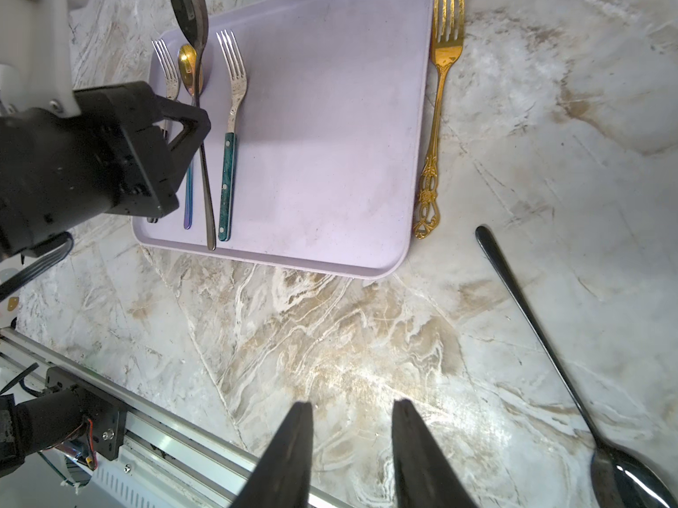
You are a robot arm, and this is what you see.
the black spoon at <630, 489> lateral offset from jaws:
0.161 m to the right.
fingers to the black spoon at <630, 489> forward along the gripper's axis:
0.034 m.
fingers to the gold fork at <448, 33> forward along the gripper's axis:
0.236 m.
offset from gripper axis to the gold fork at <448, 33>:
0.078 m to the right, 0.128 m up.
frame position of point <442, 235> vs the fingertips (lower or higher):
Higher.
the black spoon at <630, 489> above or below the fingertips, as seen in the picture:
Below.
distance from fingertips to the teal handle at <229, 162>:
0.309 m.
